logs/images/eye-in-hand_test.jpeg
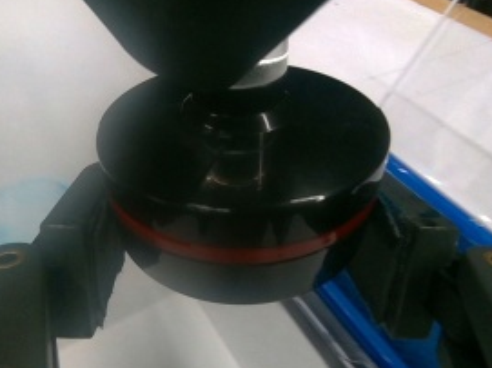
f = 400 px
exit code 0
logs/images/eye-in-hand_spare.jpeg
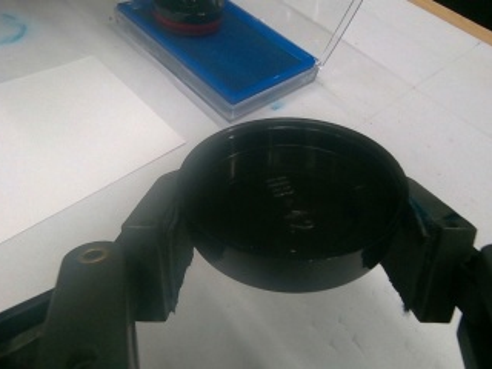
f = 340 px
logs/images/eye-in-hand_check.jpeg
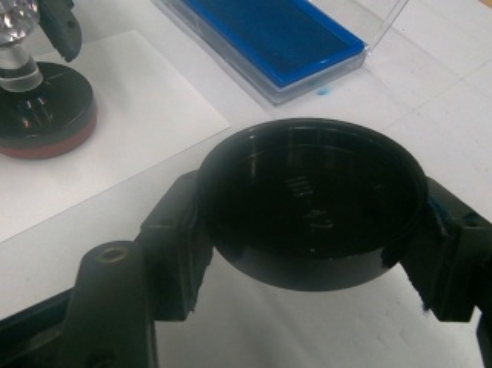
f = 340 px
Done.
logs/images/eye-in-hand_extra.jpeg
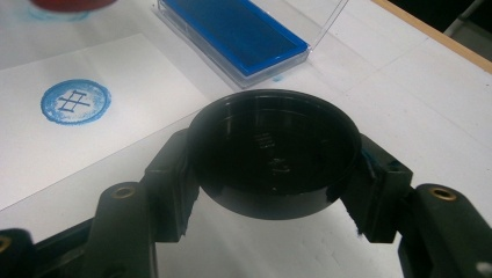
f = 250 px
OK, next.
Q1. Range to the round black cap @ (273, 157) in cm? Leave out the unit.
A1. 10.0

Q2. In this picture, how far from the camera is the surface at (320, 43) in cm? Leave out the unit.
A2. 28.1

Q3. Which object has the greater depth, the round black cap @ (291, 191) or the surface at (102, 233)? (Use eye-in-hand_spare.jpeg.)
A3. surface at (102, 233)

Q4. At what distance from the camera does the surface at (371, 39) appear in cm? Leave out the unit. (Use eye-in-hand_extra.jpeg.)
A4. 31.0

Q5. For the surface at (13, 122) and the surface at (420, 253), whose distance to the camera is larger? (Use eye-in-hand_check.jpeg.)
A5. surface at (13, 122)

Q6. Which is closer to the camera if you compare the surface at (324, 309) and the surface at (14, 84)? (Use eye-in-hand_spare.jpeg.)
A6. surface at (324, 309)

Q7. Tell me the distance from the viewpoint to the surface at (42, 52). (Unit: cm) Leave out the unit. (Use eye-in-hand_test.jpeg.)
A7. 26.0

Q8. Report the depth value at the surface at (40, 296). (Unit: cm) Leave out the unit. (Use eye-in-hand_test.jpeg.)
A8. 5.6

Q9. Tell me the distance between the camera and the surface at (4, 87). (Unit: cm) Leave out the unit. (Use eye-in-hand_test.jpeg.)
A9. 22.6

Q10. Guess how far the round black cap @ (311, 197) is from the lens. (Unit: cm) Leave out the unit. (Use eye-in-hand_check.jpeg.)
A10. 10.0

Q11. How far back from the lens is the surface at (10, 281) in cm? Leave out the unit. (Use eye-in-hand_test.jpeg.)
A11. 5.8

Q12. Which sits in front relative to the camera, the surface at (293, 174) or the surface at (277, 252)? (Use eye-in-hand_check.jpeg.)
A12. surface at (277, 252)

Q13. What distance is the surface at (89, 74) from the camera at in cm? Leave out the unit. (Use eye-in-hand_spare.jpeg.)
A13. 22.1

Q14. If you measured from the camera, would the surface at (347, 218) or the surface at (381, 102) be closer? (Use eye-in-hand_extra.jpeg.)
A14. surface at (347, 218)

